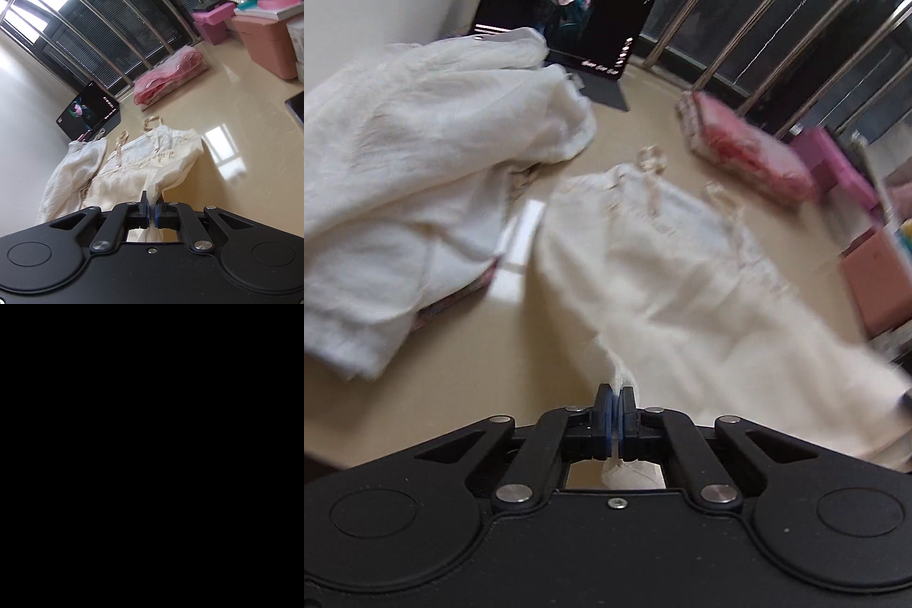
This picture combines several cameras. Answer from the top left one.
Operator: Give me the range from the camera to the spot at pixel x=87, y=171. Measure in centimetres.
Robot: About 53.7 cm.
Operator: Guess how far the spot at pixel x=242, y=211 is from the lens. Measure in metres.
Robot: The camera is 0.211 m from the spot at pixel x=242, y=211.
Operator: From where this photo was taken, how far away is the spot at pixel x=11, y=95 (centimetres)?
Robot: About 61.3 cm from the camera.
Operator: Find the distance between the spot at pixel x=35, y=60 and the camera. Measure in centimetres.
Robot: Depth: 68.3 cm.
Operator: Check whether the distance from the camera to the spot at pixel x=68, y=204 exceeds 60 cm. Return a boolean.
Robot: False
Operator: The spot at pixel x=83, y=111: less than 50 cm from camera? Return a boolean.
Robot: False
